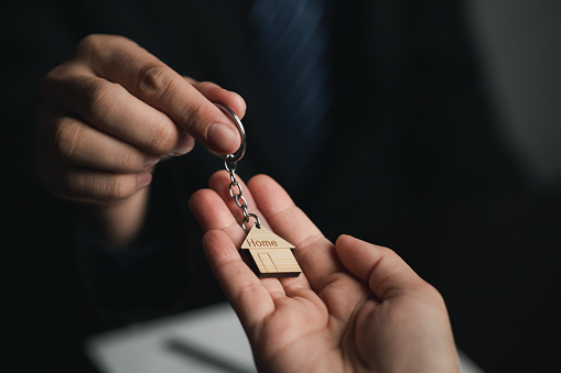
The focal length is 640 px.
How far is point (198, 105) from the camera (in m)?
0.312
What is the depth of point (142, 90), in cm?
32.0
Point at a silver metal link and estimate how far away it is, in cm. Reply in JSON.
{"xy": [239, 193], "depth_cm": 34.8}
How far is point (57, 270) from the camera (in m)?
0.438
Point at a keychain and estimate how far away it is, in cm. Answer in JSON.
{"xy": [258, 238], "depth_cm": 32.7}
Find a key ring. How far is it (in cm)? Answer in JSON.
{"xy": [241, 133], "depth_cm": 31.9}
